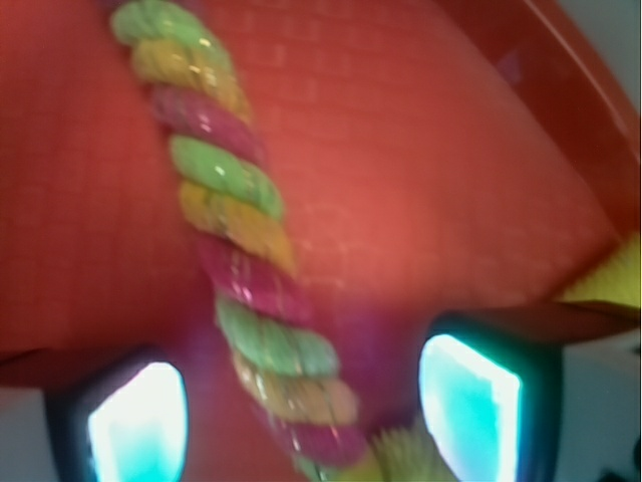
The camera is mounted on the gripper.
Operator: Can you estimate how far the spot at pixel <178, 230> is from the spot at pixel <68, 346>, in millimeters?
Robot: I'd say 33 mm.
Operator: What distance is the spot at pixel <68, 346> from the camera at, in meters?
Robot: 0.065 m or so.
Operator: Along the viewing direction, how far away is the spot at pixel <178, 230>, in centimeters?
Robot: The spot at pixel <178, 230> sits about 7.0 cm away.
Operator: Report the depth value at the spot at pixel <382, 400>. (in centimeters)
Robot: 7.3 cm.
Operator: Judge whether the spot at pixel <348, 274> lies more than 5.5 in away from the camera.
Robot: no
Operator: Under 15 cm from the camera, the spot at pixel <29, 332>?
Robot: yes
